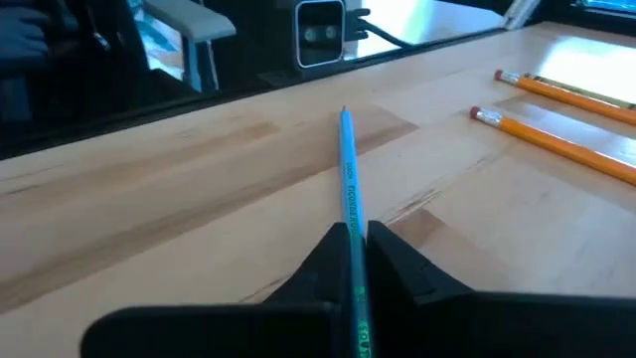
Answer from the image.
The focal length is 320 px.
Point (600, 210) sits 5.7 in from the camera.
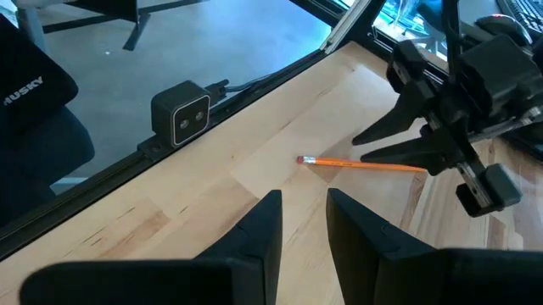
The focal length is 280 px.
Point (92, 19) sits 61.4 in from the camera.
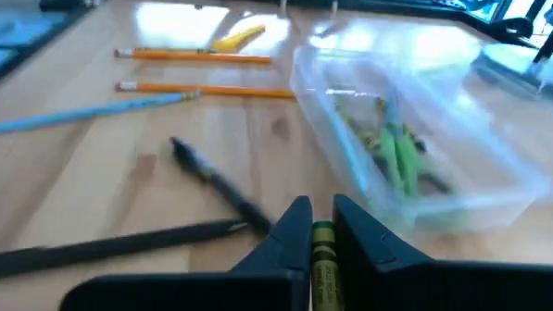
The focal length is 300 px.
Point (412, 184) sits 8.2 in from the camera.
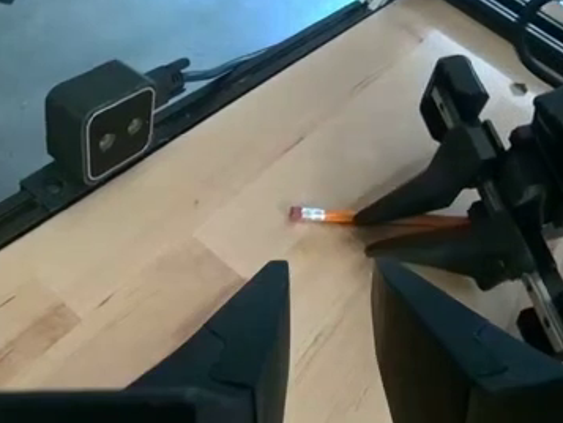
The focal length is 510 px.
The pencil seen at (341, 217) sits 11.9 in from the camera.
